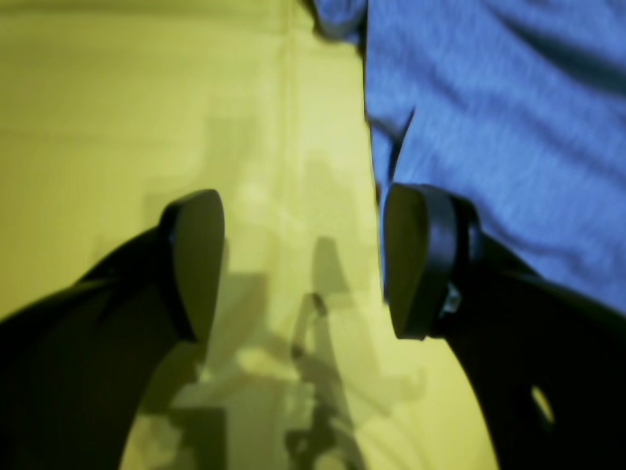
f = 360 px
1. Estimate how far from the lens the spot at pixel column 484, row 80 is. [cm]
Looks like 24.8 cm.
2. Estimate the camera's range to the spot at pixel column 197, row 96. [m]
0.246 m or so.
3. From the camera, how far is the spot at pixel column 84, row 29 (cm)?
That's 25.8 cm.
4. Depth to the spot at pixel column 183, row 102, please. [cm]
I'd estimate 24.3 cm.
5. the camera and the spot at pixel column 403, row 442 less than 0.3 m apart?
Yes
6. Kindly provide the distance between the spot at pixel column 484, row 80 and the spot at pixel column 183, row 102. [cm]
Somewhere around 20.9 cm.
